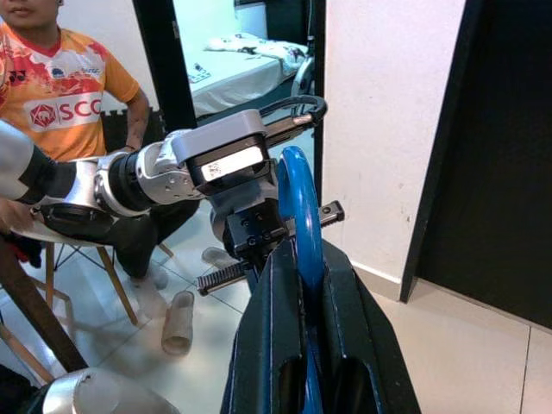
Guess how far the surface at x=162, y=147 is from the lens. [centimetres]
approx. 27.9 cm
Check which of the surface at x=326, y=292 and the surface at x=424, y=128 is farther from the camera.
the surface at x=424, y=128
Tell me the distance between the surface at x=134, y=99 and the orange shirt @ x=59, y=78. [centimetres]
approx. 26.6 cm
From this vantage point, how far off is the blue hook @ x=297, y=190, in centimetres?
approx. 8.8 cm
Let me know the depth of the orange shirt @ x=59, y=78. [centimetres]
approx. 97.1 cm
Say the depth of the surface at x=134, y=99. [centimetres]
approx. 121.3 cm
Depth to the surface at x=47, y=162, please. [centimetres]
approx. 32.6 cm
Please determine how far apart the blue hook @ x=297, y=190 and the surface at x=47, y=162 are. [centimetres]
approx. 32.5 cm
